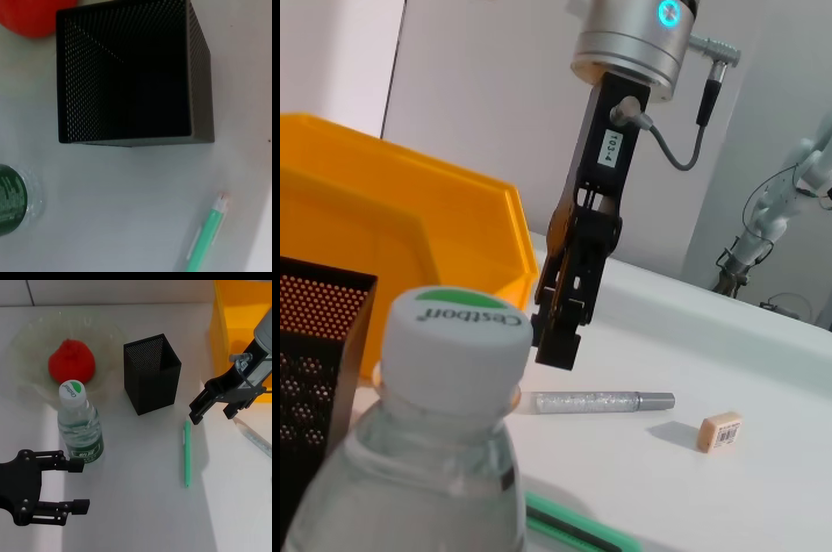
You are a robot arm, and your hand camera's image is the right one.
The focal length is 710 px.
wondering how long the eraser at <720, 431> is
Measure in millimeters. 35
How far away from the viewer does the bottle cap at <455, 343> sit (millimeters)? 146
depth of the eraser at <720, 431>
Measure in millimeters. 483
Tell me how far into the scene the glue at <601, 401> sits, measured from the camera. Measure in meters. 0.490
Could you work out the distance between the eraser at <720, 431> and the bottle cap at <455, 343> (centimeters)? 36.0
